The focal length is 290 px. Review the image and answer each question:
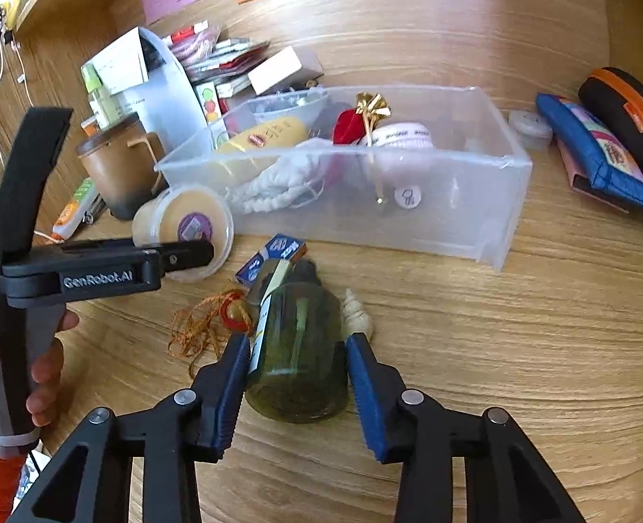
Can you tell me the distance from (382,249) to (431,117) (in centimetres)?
15.9

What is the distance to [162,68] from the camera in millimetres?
260

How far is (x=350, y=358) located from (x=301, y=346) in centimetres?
2.0

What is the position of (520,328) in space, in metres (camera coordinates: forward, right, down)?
(0.135, 0.113, 0.037)

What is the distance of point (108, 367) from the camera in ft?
0.515

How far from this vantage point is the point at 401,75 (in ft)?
1.058

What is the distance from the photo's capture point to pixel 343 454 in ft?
0.360

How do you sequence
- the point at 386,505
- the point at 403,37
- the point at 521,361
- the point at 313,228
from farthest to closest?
the point at 403,37 → the point at 313,228 → the point at 521,361 → the point at 386,505

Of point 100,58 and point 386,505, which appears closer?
point 386,505

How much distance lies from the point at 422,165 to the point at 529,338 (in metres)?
0.111

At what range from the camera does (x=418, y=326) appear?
0.151 m

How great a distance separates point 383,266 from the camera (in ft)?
0.609

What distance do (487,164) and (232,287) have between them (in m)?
0.173

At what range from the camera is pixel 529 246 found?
0.573ft

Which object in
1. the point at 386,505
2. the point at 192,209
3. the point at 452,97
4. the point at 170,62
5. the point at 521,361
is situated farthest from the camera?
the point at 170,62

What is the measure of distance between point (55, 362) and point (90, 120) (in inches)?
16.33

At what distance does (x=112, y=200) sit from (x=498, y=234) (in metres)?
0.373

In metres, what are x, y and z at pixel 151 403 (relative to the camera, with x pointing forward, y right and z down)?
(0.136, -0.098, 0.083)

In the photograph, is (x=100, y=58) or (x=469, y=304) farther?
(x=100, y=58)

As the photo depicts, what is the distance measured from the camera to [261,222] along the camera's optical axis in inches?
8.45

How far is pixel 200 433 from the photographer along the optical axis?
6.2 centimetres

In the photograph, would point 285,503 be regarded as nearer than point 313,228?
Yes

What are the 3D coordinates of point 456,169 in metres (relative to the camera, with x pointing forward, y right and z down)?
(0.131, 0.068, -0.046)
